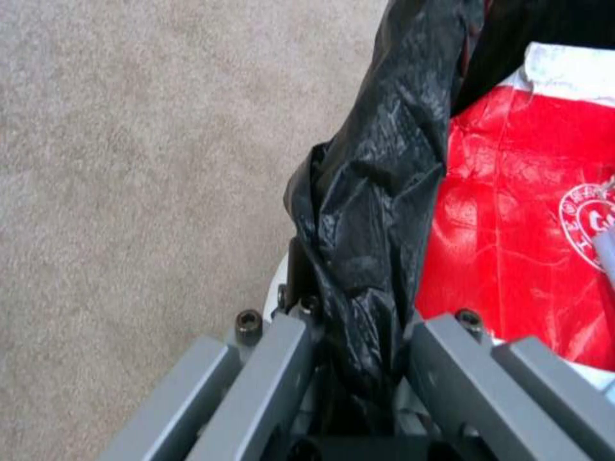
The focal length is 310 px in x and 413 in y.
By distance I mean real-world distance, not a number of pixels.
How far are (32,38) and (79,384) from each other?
1.177ft

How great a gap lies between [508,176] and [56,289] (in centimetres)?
44.0

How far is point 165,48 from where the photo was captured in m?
0.49

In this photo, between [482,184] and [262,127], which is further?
[262,127]

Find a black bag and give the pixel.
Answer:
(377, 193)

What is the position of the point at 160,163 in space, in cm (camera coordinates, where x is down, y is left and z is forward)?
(-6.9, 20.6, 43.7)

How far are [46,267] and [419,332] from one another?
0.43 meters

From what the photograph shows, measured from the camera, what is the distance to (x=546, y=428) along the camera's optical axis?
0.06m

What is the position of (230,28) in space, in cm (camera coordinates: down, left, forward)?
(-26.7, 13.5, 55.1)

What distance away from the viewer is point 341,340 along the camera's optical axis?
0.294ft

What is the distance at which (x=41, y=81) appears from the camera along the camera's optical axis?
41.2cm

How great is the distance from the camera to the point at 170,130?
457mm

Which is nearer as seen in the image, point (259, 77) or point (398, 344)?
point (398, 344)

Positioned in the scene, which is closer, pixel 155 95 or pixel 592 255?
pixel 592 255

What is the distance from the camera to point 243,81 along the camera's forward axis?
52.9 centimetres

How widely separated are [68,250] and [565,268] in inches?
18.05

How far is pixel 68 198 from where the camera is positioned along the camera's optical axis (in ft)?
1.26

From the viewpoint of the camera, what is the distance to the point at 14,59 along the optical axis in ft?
1.34
